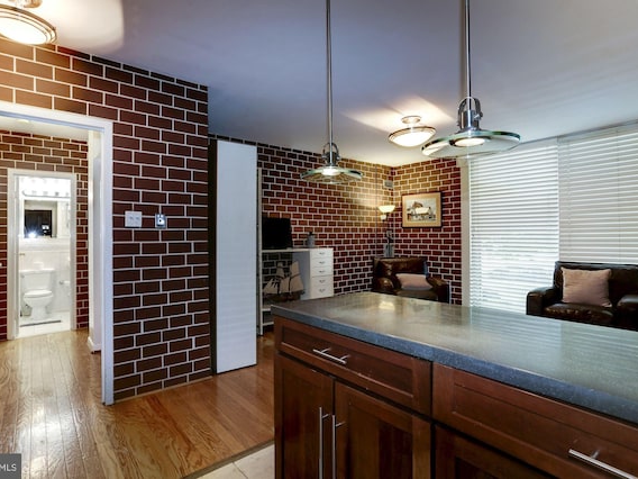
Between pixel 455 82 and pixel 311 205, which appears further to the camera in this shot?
pixel 311 205

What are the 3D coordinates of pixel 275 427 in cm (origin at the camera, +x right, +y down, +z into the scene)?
(-20, 85, 159)

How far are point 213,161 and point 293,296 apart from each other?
2.31 m

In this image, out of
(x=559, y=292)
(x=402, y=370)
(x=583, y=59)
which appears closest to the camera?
(x=402, y=370)

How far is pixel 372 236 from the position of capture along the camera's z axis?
6036 millimetres

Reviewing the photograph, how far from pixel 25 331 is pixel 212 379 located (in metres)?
3.01

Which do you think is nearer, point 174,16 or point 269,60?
point 174,16

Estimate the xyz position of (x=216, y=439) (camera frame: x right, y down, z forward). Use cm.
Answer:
(-61, 118, 207)

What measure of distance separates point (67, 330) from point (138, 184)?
2920 millimetres

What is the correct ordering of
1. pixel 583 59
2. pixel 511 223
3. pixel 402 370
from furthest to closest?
pixel 511 223
pixel 583 59
pixel 402 370

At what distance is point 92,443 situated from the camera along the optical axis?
1.97m

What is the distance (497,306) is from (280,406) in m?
4.30

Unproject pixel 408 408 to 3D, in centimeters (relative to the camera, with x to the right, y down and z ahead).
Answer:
(27, 51, 109)

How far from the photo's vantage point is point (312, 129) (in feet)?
13.5

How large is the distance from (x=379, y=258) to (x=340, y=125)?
229 cm

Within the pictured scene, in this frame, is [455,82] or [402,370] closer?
[402,370]

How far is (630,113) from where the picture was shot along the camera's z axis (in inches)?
144

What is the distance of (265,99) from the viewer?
3.18 meters

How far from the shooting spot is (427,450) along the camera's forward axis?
1034 mm

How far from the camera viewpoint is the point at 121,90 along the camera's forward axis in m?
2.48

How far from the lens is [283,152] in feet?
16.2

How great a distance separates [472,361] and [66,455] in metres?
2.17

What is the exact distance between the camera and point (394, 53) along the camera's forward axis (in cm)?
242
